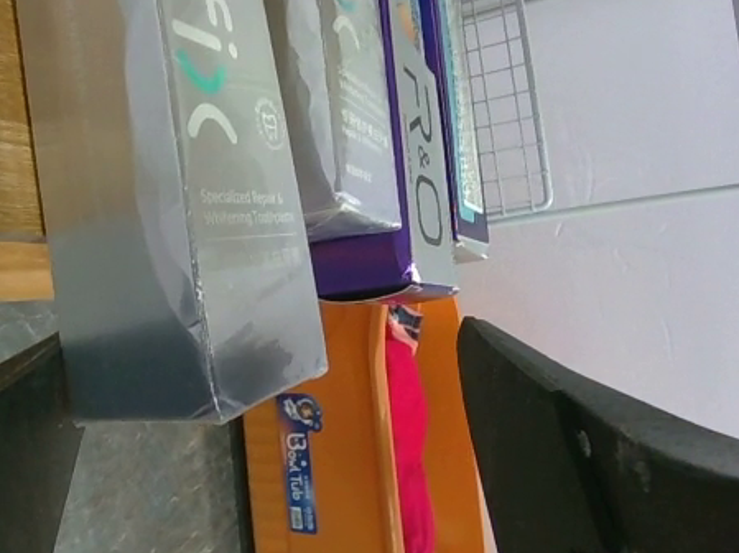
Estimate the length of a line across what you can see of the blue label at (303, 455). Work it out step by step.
Real size ≈ 11.8 cm
Edges: (298, 395), (310, 534)
Apparent size = sqrt((310 - 298)^2 + (534 - 395)^2) = 140 px
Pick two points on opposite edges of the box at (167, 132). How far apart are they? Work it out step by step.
Real size ≈ 5.2 cm
Edges: (36, 151), (284, 116)
Apparent size = sqrt((284 - 36)^2 + (151 - 116)^2) = 250 px
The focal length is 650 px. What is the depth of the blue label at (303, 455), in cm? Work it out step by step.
Distance = focal length * real size / apparent size = 650 * 11.8 / 140 = 54.8 cm
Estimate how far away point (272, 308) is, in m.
0.129
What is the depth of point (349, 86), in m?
0.177
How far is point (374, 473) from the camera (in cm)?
51.2
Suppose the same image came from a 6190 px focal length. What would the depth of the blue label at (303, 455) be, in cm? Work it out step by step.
Distance = focal length * real size / apparent size = 6190 * 11.8 / 140 = 521.7 cm
